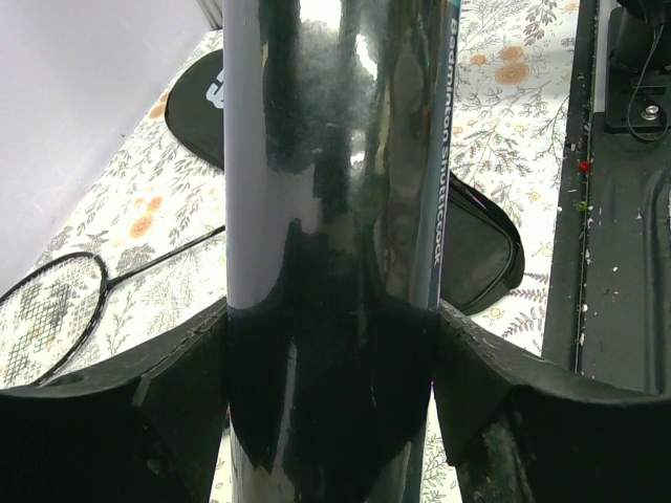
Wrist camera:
The picture puts the long black tube at pixel (339, 86) at a depth of 9.1 centimeters.
